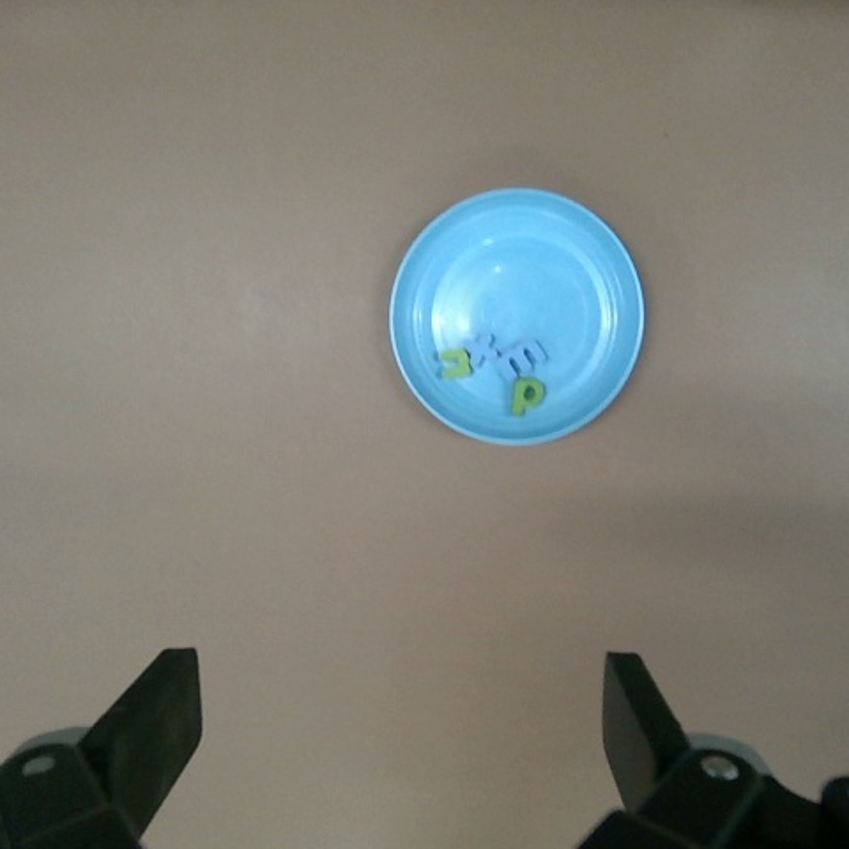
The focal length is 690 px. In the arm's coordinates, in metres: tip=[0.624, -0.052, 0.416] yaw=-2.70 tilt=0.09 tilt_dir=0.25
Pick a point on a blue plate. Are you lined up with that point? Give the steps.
Blue plate: pixel (515, 296)
Going straight down, the gripper lands at: (475, 469)
Gap right in the image ≈ 0.035 m
Gap up in the image ≈ 0.144 m
Image right, in the arm's axes = (cos(yaw), sin(yaw)) = (cos(-2.70), sin(-2.70)) = (-0.904, -0.427)
Image up, in the arm's axes = (-sin(yaw), cos(yaw)) = (0.427, -0.904)
Move = gap right * image right + gap up * image up = 0.035 * (-0.904, -0.427) + 0.144 * (0.427, -0.904) = (0.030, -0.145) m
New position = tip + move = (0.624, -0.052) + (0.030, -0.145) = (0.654, -0.197) m
Length of the move = sqrt(0.030^2 + (-0.145)^2) = 0.148 m
Lined up (within 0.02 m)? 0.148 >= 0.02, so no
